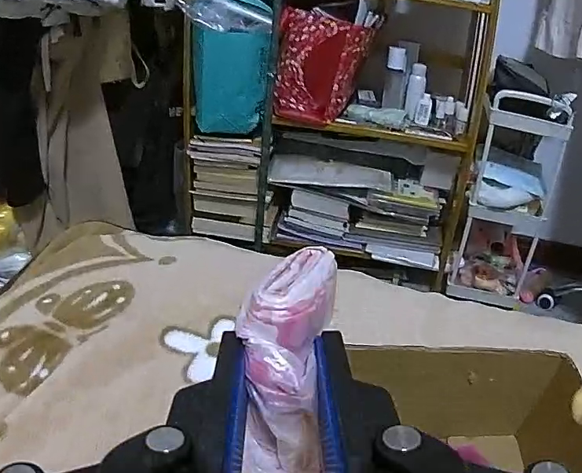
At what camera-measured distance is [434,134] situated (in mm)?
1070

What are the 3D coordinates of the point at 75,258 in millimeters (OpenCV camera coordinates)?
(-283, 31, 592)

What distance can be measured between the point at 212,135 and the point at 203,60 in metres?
0.19

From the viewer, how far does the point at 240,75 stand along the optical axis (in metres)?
1.01

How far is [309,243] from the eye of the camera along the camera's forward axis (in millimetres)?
1229

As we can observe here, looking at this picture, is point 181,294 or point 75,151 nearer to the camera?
point 181,294

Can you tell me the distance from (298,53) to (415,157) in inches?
15.23

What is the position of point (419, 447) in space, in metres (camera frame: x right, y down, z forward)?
(0.021, 0.034, 0.071)

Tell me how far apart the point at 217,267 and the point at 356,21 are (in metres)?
0.67

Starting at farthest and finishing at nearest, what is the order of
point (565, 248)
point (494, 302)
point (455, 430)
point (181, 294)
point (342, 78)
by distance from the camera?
1. point (565, 248)
2. point (494, 302)
3. point (342, 78)
4. point (181, 294)
5. point (455, 430)

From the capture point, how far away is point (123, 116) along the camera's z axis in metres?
1.14

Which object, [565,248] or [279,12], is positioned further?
[565,248]

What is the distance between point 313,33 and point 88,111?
54.5 centimetres

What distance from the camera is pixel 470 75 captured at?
110.5cm

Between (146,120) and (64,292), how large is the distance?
2.499 feet

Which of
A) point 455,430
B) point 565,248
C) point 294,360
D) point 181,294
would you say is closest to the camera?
point 294,360

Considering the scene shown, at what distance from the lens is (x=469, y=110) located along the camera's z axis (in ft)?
3.48

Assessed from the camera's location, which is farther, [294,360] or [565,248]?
[565,248]

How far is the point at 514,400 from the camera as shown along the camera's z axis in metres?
0.34

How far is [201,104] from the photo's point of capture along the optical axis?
1066mm

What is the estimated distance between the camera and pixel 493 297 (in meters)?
1.17

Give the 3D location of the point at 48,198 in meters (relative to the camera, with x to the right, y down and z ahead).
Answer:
(-0.598, -0.091, 1.089)

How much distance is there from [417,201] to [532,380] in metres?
0.86
